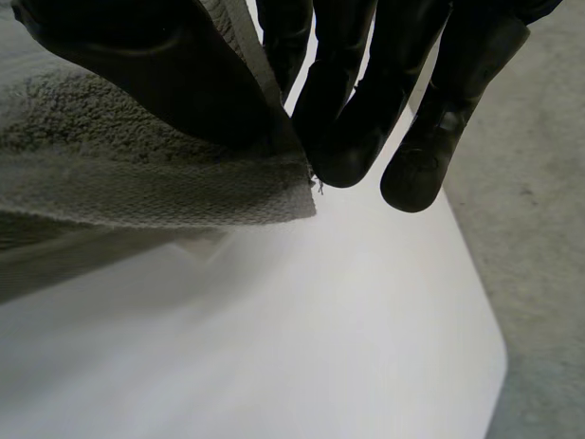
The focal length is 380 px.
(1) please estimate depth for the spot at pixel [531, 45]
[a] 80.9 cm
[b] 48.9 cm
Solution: [b] 48.9 cm
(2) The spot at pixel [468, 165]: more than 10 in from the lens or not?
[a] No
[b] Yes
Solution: [b] Yes
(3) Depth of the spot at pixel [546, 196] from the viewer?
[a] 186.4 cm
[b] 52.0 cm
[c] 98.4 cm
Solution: [b] 52.0 cm
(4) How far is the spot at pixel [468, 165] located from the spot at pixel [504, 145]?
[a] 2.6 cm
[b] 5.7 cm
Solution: [b] 5.7 cm
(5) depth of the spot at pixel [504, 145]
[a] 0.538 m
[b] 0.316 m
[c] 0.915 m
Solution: [a] 0.538 m
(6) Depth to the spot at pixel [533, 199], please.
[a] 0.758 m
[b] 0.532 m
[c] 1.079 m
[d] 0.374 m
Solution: [b] 0.532 m
